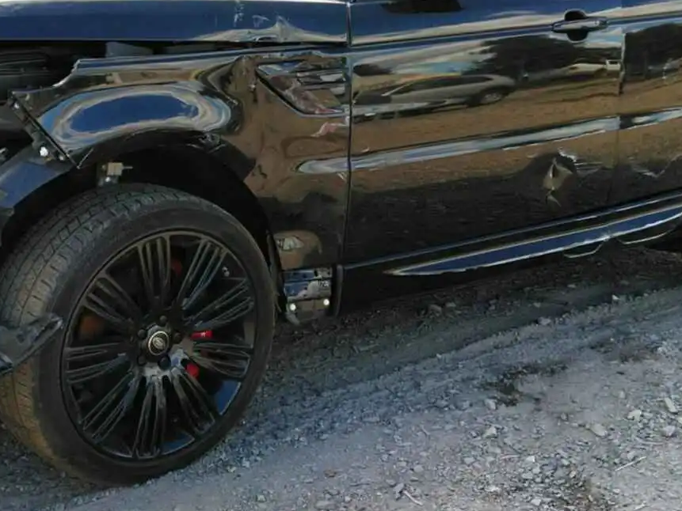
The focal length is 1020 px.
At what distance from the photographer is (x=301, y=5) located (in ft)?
9.99

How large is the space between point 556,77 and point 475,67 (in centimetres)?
41

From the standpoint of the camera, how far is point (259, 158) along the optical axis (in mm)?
3038

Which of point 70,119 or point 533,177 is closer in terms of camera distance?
point 70,119

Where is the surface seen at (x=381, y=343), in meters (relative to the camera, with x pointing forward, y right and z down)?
(4.17, 0.16, 0.35)

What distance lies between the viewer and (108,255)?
275 centimetres

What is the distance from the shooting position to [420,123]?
3.36 m

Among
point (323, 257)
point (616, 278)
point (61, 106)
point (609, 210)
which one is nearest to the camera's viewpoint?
point (61, 106)

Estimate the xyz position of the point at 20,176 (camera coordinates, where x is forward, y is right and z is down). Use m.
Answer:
(2.62, -0.84, -0.21)

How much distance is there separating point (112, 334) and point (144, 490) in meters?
0.50

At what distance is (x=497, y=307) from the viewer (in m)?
4.57

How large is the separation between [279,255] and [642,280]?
244 centimetres

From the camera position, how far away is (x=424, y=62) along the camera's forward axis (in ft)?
10.9

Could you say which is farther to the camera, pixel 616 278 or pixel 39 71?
pixel 616 278

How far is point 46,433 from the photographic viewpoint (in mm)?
2764

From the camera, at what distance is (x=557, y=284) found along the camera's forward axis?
4.89 metres

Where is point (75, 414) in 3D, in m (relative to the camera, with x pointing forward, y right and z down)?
(2.81, -0.73, 0.44)

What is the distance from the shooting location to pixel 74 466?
2.86m

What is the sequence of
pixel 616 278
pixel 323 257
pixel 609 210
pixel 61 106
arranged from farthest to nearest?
1. pixel 616 278
2. pixel 609 210
3. pixel 323 257
4. pixel 61 106

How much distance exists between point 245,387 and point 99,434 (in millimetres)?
498

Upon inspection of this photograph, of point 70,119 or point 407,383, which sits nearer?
point 70,119

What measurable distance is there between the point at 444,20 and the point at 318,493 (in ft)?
5.08

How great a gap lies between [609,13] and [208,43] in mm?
1718
